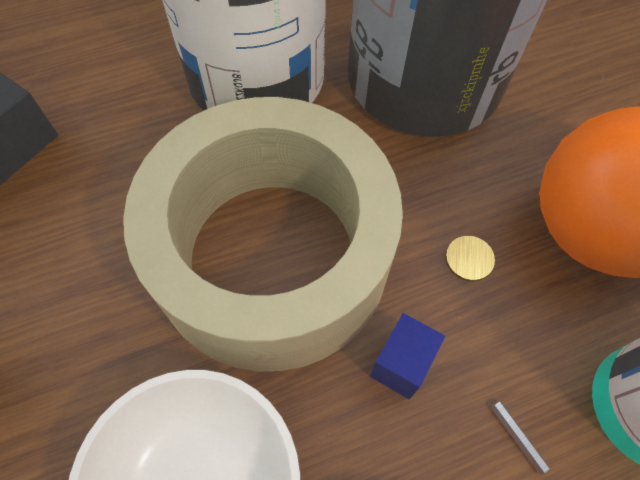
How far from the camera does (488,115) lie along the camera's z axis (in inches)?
11.31

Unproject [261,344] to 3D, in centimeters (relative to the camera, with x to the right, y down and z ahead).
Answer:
(-2.1, 3.8, 19.8)

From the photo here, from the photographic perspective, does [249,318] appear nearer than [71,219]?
Yes

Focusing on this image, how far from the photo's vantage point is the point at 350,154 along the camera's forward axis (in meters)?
0.23

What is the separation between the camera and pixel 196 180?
24.0 centimetres

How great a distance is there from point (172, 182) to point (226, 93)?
0.216ft

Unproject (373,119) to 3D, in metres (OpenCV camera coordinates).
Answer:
(0.029, -0.065, 0.297)

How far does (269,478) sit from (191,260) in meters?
0.10

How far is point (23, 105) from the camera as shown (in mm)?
260

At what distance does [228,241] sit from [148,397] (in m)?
0.08

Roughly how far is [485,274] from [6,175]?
9.43 inches

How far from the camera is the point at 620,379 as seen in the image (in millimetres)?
212

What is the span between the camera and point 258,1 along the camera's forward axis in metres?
0.22

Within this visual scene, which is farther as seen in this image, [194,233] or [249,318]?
[194,233]

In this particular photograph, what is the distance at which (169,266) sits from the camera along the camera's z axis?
0.674 ft

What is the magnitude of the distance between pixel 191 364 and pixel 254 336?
58mm

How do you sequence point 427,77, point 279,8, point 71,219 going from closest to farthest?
point 279,8 < point 427,77 < point 71,219

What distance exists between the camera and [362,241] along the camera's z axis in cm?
21.1

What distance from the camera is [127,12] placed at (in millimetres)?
330

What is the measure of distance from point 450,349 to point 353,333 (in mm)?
44

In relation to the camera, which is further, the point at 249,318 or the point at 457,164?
the point at 457,164

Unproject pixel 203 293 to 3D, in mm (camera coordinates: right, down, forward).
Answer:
(-43, 20, 201)

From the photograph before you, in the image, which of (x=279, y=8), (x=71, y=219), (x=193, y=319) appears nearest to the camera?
(x=193, y=319)
